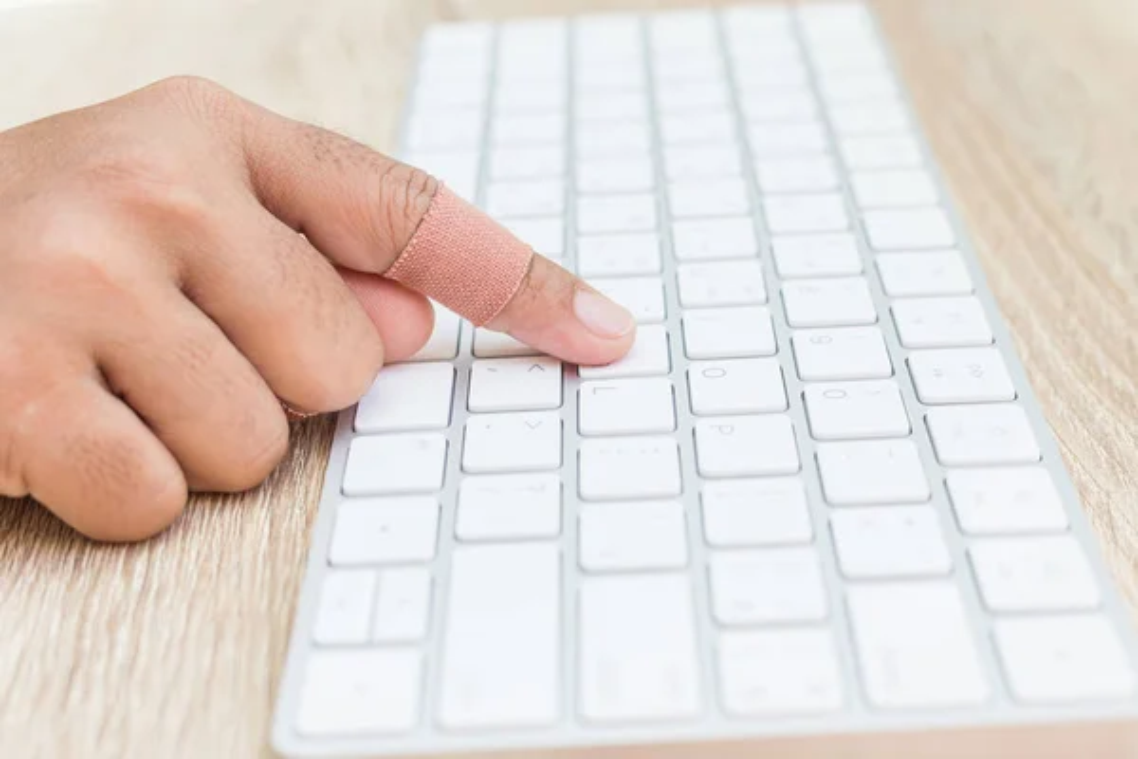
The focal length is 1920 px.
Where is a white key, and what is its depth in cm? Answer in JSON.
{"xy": [501, 638], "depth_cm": 27.3}
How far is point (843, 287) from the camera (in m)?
0.348
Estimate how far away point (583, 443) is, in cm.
30.8
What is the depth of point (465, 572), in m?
0.283
